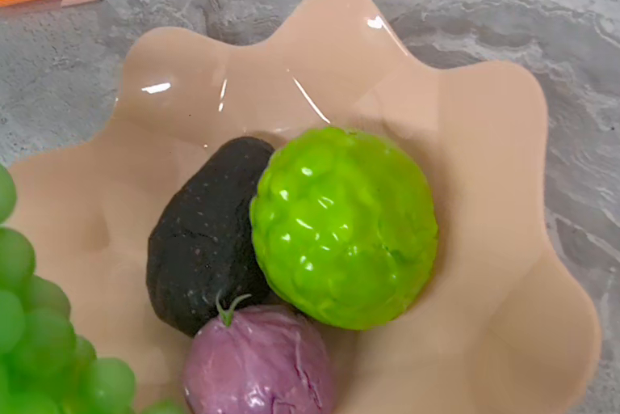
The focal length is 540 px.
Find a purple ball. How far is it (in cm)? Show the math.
Location: (256, 368)
Edges: (189, 404), (327, 356)
Apparent size = √((327 − 189)² + (404 − 356)²) = 146 px
Actual size ≈ 5.4 cm
Distance from the camera = focal length × actual size ÷ apparent size = 540 × 5.4 ÷ 146 = 20.0 cm
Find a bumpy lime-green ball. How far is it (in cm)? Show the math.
Location: (342, 213)
Edges: (315, 318), (375, 136)
Apparent size = √((375 − 315)² + (318 − 136)²) = 192 px
Actual size ≈ 6.8 cm
Distance from the camera = focal length × actual size ÷ apparent size = 540 × 6.8 ÷ 192 = 19.1 cm
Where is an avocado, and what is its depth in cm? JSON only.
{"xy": [202, 264], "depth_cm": 22.7}
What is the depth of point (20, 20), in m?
0.437
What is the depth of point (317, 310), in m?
0.208
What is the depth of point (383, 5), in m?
0.333
